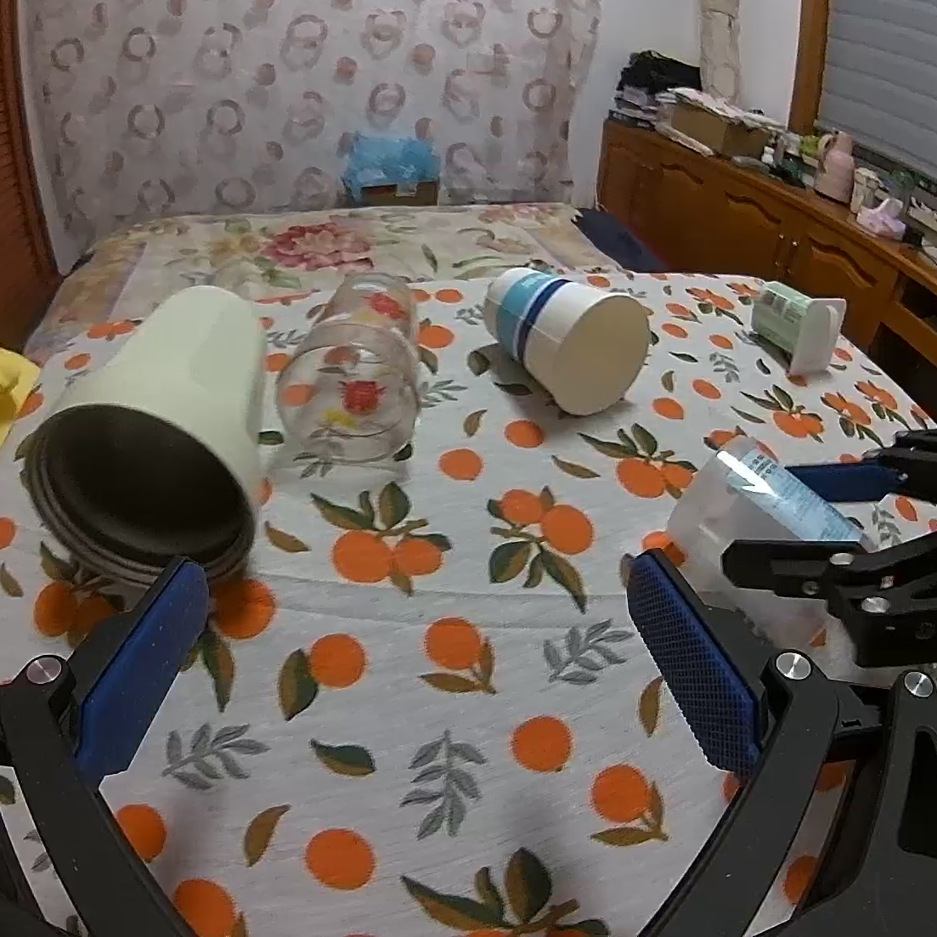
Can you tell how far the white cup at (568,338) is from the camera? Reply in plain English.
Seen from the camera, the white cup at (568,338) lies at a depth of 24.9 cm.
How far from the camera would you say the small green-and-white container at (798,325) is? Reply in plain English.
From where the picture was taken, the small green-and-white container at (798,325) is about 31.2 cm away.
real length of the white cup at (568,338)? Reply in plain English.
The estimate for the length of the white cup at (568,338) is 9.8 cm.
